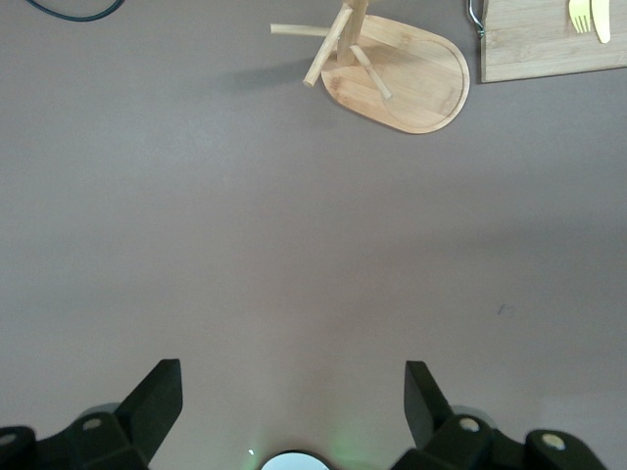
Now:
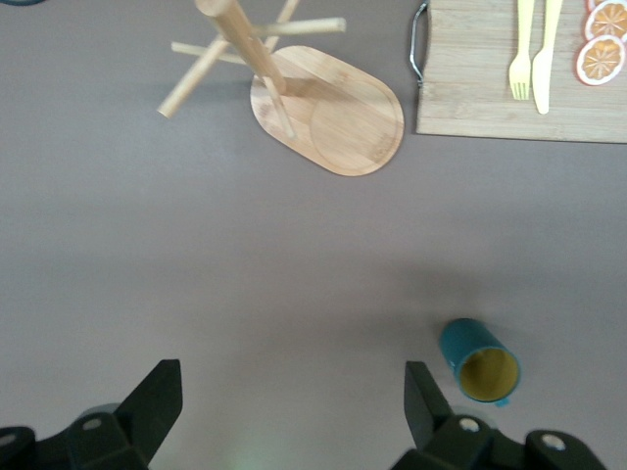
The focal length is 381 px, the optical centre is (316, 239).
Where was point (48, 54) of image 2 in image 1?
[122, 62]
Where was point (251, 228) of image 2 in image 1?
[333, 198]
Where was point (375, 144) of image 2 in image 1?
[444, 99]
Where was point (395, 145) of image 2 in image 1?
[463, 97]
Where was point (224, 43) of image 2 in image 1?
[350, 10]
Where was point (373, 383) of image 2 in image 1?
[465, 327]
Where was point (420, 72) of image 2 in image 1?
[481, 23]
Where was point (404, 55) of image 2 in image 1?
[461, 8]
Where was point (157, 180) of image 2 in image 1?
[238, 166]
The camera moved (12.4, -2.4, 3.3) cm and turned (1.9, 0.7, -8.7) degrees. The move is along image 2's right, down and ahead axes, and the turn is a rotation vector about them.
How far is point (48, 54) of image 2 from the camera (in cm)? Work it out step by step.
Same point in image 1: (122, 62)
Lens distortion: small
With the camera's turn undone = (122, 62) rotated by (-1.9, -0.7, 8.7) degrees = (147, 49)
Disparity in x = 147 - 48 = 99 px
Pixels from centre = 147 - 316 = -169 px
Depth = (focal length · move right - pixels from centre · move ahead) / disparity = (381 · 12.4 - (-169) · 3.3) / 99 = (4724.4 - (-557.7)) / 99 = 5282.1 / 99 = 53.4 cm
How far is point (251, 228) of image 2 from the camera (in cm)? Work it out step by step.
Same point in image 1: (333, 198)
Lens distortion: small
With the camera's turn undone = (333, 198) rotated by (-1.9, -0.7, 8.7) degrees = (333, 213)
Disparity in x = 333 - 251 = 82 px
Pixels from centre = 333 - 316 = 17 px
Depth = (focal length · move right - pixels from centre · move ahead) / disparity = (381 · 12.4 - 17 · 3.3) / 82 = (4724.4 - 56.1) / 82 = 4668.3 / 82 = 56.9 cm
